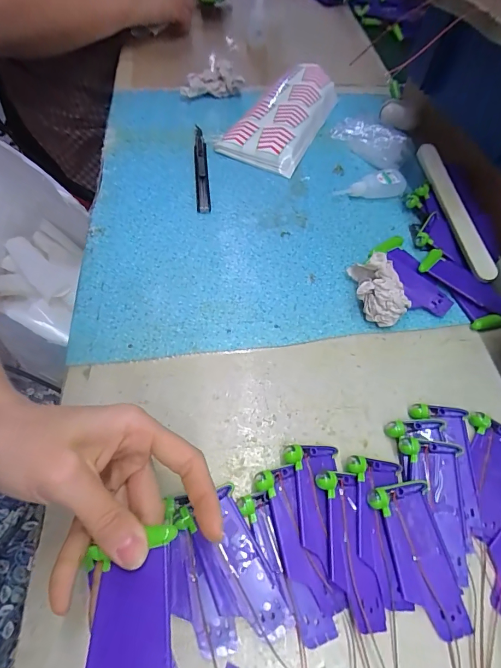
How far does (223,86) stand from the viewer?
1.622ft

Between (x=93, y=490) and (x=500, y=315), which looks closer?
(x=93, y=490)

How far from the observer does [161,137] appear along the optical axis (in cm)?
46.6

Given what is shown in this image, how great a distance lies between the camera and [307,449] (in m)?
0.274

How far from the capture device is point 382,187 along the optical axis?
42.3cm

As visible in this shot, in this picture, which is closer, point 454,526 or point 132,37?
point 454,526

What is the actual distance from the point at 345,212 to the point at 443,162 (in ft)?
0.419

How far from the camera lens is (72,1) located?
1.691 feet

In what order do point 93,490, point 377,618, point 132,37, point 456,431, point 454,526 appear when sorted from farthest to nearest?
point 132,37 → point 456,431 → point 454,526 → point 377,618 → point 93,490

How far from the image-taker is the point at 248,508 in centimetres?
25.3

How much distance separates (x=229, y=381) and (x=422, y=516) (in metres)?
0.170

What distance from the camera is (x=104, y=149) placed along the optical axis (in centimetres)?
44.2

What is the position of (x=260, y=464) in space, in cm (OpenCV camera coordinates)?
(0.7, 9.8, 27.6)

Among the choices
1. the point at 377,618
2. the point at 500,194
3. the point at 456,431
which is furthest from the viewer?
the point at 500,194

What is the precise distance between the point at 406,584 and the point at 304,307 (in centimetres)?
22.4

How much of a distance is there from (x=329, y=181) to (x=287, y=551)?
15.53 inches

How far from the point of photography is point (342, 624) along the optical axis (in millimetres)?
229

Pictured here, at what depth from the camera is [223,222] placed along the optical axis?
1.300 feet

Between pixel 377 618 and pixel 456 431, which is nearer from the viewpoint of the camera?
pixel 377 618

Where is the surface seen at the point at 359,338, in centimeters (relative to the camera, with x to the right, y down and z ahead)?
(10.1, 0.4, 33.6)

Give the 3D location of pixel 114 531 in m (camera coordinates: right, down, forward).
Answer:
(-0.066, 0.096, 0.179)

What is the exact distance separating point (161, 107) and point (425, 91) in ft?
1.124

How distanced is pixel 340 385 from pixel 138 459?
17.6 centimetres
